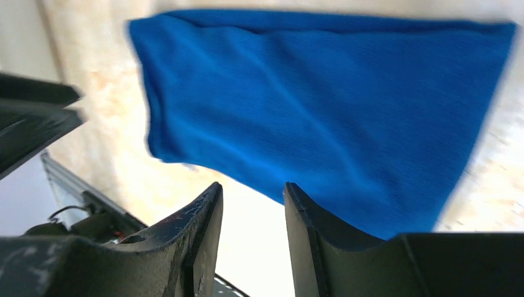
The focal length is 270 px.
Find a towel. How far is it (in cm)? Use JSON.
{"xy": [330, 102], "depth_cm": 19.3}
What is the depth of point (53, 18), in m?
0.39
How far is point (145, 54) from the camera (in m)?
0.27
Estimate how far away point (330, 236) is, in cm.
7.4
